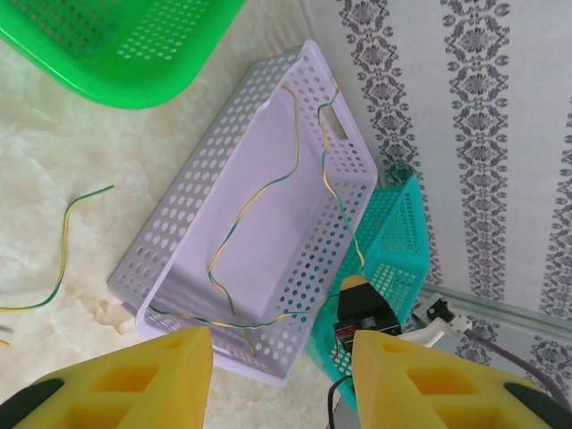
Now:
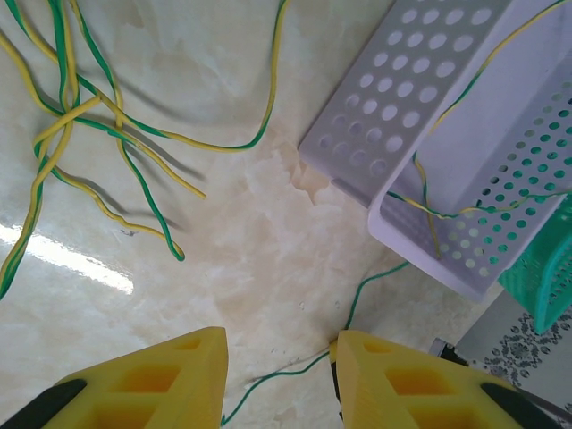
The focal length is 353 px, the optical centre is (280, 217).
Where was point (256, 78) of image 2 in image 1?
[52, 256]
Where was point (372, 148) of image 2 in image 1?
[129, 295]
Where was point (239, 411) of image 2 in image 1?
out of view
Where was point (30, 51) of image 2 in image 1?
out of view
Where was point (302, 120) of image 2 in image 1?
[97, 276]
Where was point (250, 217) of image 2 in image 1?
[60, 353]
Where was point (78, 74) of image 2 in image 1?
out of view
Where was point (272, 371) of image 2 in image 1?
out of view
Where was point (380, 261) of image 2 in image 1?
hidden
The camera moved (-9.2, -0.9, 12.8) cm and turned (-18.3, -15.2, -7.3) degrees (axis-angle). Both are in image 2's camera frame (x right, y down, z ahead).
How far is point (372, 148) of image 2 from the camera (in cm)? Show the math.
In image 1: (129, 295)
Lens distortion: small
With the camera's turn undone = (129, 295) rotated by (18.3, 15.2, 7.3) degrees = (231, 167)
Parallax in x = 231 - 372 = -141 px
Pixels from centre = 231 - 280 = -49 px
Depth = (focal length * move right - pixels from centre * move ahead) / parallax = (353 * (-9.2) - (-49) * 12.8) / (-141) = (-3247.6 - (-627.2)) / (-141) = -2620.4 / (-141) = 18.6 cm
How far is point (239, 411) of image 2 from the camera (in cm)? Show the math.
In image 1: out of view, so can't triangulate
Estimated depth ~ 35.2 cm
